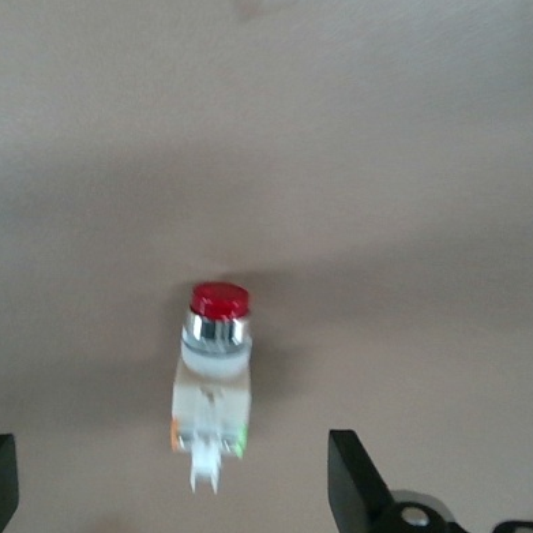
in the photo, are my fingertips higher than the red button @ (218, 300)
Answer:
No
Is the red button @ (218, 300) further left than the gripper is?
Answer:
No
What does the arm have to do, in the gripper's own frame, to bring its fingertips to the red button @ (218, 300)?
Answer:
1.4 centimetres to the right, 3.4 centimetres up, 5.7 centimetres forward
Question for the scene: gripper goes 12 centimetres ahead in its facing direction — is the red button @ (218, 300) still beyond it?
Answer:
No
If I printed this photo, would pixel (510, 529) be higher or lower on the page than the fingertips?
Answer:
Lower
